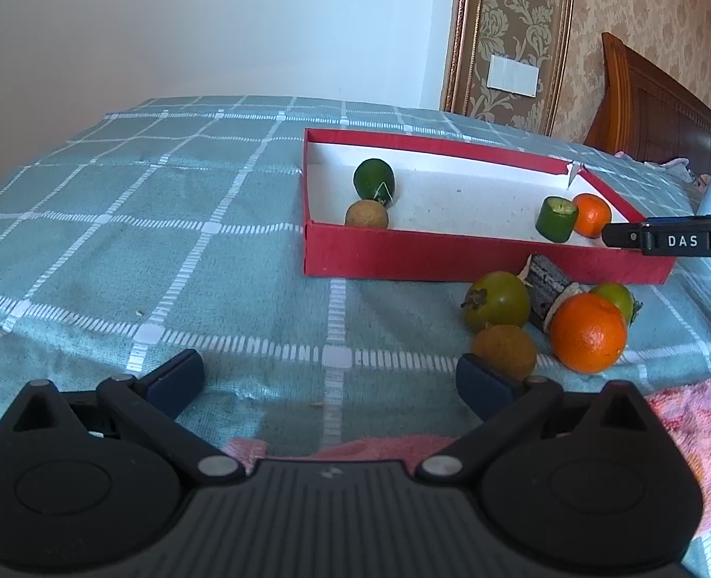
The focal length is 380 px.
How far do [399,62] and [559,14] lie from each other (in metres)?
0.508

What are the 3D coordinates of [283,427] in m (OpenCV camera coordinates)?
(-0.026, 0.052, 0.134)

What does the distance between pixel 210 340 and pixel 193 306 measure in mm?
26

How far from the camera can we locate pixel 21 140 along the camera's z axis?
604 mm

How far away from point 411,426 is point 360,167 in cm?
19.7

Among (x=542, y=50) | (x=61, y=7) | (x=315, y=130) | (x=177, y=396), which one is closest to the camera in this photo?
(x=177, y=396)

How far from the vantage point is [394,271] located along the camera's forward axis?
0.210m

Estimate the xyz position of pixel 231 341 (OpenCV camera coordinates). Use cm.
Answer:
(-5.5, 2.4, 16.4)

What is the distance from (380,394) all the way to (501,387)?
0.059 metres

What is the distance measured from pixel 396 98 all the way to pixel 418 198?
68.7 centimetres

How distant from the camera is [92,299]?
0.555 ft

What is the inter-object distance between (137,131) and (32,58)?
558 mm

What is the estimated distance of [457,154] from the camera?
0.356 metres

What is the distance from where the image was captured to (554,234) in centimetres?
27.8

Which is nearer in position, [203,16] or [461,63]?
[203,16]

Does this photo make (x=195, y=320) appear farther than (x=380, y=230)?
No

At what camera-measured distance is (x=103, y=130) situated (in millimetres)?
406

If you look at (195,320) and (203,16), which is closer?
(195,320)

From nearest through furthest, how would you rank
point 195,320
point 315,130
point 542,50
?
point 195,320 < point 315,130 < point 542,50

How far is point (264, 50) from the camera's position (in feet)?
2.307

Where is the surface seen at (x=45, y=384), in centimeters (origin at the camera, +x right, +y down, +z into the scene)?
(-8.1, 2.7, 7.4)

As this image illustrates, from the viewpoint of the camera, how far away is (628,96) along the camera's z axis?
2.898 ft

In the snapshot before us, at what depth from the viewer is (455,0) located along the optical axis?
662mm
